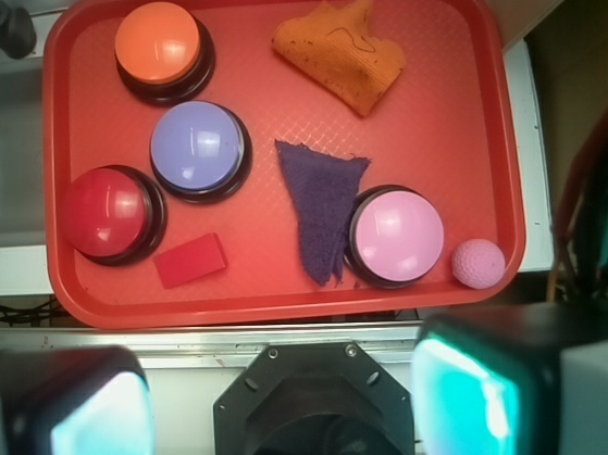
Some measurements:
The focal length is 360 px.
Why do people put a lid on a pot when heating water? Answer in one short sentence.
A lid traps heat, so the water boils sooner.

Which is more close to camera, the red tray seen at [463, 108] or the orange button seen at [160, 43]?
The orange button is in front.

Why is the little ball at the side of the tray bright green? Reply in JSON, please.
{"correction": "The little ball is pink, not bright green."}

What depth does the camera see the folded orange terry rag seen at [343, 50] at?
The camera is 286 mm from the folded orange terry rag seen at [343, 50].

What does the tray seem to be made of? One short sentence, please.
The tray seems to be made of plastic.

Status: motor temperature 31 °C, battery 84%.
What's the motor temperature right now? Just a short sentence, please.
The motor temperature is 31 °C.

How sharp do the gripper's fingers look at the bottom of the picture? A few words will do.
Blurry and out of focus

